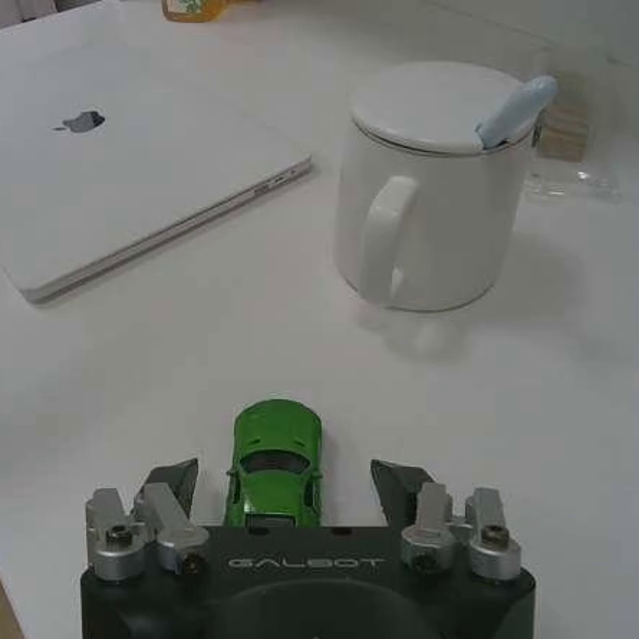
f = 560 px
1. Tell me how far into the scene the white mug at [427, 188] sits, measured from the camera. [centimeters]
24.4
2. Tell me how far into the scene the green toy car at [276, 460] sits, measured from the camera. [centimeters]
22.6
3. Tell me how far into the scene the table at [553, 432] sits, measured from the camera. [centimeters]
24.8
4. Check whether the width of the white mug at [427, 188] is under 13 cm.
Yes
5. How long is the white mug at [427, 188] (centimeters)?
12.3
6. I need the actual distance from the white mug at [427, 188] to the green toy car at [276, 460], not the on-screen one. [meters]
0.134
